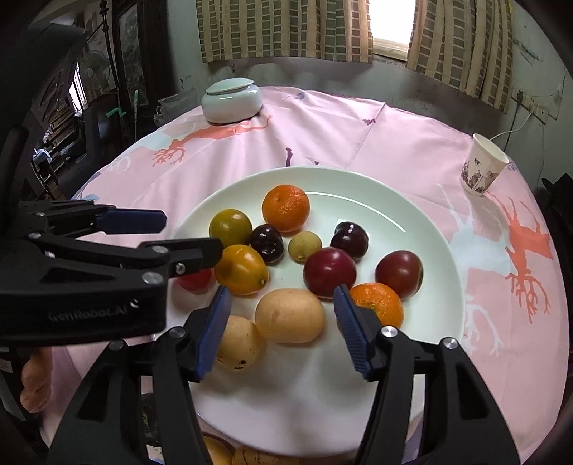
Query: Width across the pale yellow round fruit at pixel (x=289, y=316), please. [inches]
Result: Around 2in across.
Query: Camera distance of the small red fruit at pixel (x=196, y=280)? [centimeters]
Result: Depth: 16cm.
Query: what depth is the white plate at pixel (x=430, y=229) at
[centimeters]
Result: I'd say 17cm.
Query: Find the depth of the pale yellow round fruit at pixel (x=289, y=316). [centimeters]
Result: Roughly 12cm.
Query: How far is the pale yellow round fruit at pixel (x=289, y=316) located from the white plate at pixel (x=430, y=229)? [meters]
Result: About 0.15m, straight-line.
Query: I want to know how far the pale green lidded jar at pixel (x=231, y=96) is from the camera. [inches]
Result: Around 15in.
